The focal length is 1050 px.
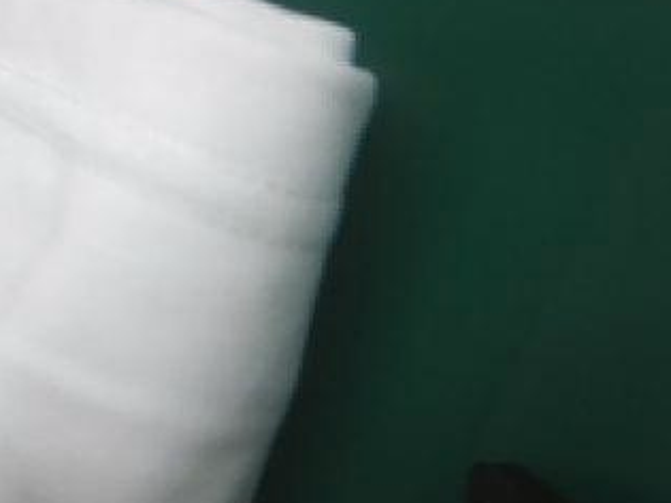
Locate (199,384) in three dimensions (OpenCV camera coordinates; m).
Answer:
(-0.018, 0.017, 0.135)

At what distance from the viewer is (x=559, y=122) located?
0.13m

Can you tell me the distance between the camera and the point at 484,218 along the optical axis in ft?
0.44

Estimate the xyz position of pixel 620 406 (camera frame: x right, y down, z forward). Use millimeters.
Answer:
(31, 17, 122)

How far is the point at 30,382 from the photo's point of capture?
142 mm

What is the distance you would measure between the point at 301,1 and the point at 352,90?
0.085 ft

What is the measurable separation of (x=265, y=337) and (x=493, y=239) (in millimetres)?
31

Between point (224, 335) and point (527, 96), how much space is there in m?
0.05

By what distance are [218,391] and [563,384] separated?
0.137 ft

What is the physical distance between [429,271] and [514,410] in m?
0.02

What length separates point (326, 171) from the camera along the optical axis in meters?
0.14

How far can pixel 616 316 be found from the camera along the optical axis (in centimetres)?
12.4

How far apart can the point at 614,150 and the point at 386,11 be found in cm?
3.8

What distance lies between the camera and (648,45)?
0.13m

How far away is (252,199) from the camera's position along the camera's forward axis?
5.27 inches

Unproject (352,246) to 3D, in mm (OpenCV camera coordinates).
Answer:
(2, -1, 145)

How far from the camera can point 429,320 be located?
0.14 metres

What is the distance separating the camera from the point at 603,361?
4.88 inches
